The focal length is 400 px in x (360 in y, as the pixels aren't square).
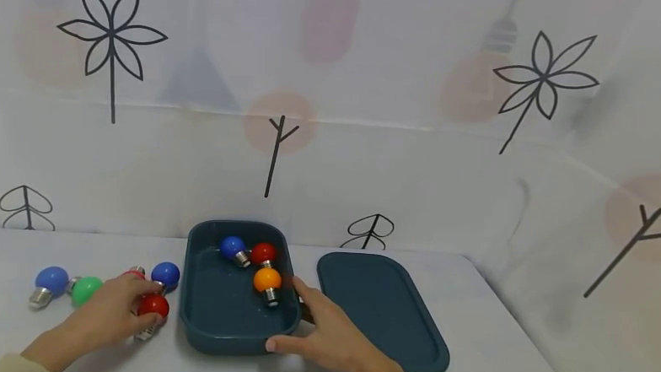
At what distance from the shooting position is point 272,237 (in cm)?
67.8

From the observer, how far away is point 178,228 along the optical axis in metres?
0.707

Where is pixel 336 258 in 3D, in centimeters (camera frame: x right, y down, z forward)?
(0.8, 14.5, 75.7)

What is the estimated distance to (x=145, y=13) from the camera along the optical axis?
1.546ft

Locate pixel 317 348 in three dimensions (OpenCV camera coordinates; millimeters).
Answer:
(-18, 212, 499)

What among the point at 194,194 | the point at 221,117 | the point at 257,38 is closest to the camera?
the point at 257,38

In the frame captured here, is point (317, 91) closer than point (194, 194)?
Yes

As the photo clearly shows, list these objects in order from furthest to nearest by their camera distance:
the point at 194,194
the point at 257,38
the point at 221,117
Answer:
the point at 194,194 → the point at 221,117 → the point at 257,38

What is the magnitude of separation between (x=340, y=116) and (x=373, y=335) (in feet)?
1.157

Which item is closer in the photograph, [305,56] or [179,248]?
[305,56]

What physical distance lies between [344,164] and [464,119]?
0.656 feet

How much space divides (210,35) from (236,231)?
363mm

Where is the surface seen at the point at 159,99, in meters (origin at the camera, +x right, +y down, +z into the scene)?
(-0.252, -0.141, 0.544)

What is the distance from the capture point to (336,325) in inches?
20.26

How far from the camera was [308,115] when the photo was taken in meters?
0.612

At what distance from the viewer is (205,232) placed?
2.129 ft

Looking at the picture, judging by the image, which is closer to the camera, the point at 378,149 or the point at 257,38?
the point at 257,38

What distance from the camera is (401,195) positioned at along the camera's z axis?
2.436 ft

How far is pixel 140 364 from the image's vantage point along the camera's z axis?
19.84 inches

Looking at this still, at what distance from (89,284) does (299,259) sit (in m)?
0.348

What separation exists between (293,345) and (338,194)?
0.975 ft

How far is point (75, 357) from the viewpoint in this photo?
408 mm

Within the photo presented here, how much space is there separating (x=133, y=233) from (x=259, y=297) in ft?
0.895
